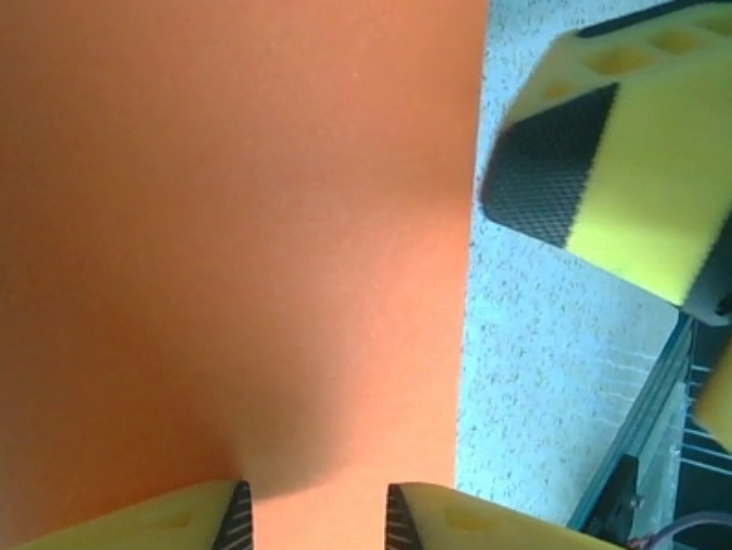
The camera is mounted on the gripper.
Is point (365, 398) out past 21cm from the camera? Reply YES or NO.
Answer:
NO
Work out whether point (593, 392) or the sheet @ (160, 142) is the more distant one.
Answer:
point (593, 392)
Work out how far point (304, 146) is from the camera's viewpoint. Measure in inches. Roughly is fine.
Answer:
3in
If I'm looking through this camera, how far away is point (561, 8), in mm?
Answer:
285mm
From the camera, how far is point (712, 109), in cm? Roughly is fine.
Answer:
12cm
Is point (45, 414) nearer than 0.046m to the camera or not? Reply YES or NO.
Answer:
NO
